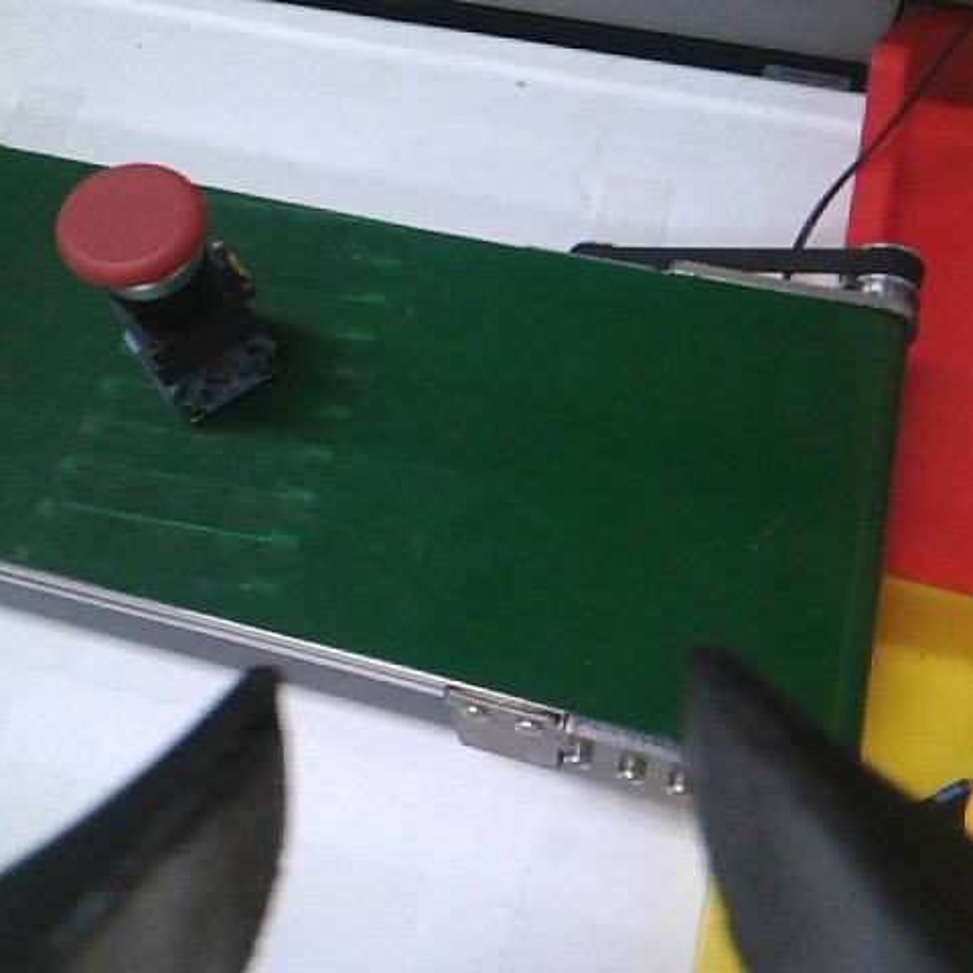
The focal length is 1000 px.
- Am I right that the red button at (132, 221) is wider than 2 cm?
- Yes.
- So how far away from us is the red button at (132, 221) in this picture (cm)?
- Roughly 25 cm from the viewpoint.
